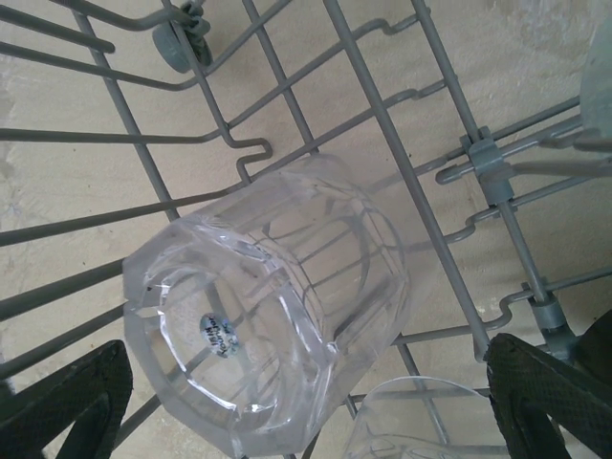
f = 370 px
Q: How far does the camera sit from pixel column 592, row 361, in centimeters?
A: approximately 13.7 cm
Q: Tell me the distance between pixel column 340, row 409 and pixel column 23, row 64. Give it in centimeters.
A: approximately 33.7 cm
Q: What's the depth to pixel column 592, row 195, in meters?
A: approximately 0.171 m
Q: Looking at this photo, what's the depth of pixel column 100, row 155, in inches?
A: approximately 10.5 in
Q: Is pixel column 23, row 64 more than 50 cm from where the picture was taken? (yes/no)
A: no
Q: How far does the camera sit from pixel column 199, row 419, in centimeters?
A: approximately 10.5 cm
